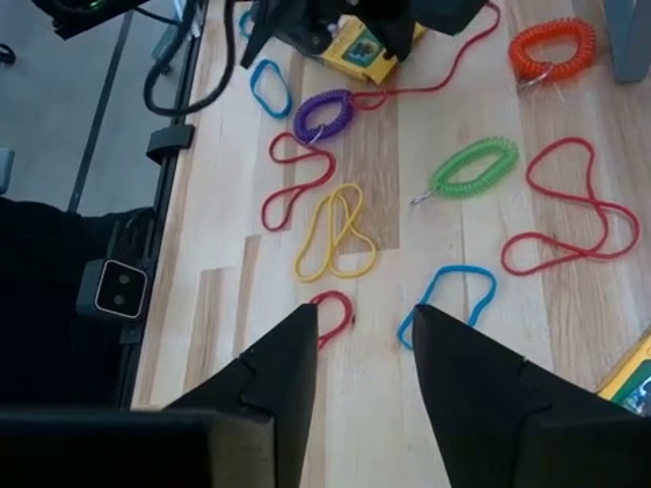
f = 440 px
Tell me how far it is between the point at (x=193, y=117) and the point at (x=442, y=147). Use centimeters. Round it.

approx. 27 cm

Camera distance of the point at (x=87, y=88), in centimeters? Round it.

approx. 230 cm

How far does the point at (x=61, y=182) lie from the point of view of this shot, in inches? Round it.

approx. 82 in

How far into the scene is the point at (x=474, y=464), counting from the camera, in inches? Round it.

approx. 3 in

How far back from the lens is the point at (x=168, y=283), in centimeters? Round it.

approx. 39 cm

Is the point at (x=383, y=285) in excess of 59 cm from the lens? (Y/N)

N

